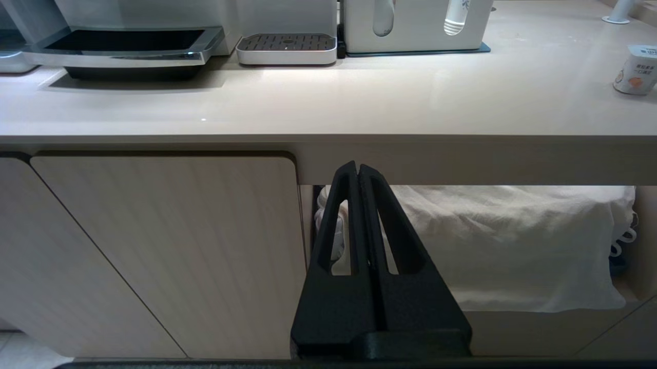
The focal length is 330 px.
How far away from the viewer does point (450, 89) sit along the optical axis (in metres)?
0.558

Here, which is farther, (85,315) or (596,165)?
(85,315)

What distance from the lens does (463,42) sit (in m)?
0.662

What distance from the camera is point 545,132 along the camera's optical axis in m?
0.462

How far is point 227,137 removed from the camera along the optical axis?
46.8 cm

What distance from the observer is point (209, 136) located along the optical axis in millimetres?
469

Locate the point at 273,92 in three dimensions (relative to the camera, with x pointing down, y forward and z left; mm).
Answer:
(-161, 556, 89)

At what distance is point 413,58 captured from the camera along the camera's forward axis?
653 millimetres

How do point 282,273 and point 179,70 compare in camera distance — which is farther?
point 282,273

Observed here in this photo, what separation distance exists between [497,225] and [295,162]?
53.8cm

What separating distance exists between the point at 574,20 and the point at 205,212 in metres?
0.967

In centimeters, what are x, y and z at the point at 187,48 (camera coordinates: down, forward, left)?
(-23.7, 56.0, 23.5)

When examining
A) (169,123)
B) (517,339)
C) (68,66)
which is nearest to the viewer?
(169,123)

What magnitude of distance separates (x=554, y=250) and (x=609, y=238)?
0.118m

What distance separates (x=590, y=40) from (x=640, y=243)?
19.51 inches

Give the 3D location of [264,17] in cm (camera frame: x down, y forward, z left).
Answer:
(-33.9, 65.7, 12.3)

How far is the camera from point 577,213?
75.2 cm

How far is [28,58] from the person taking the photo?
54.4 centimetres

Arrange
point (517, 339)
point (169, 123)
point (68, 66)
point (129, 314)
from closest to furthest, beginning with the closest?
point (169, 123)
point (68, 66)
point (129, 314)
point (517, 339)

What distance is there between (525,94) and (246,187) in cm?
47.6

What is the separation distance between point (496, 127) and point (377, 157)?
0.565ft

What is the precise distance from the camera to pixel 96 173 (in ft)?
1.691

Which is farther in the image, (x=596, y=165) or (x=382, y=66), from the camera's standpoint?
(x=382, y=66)
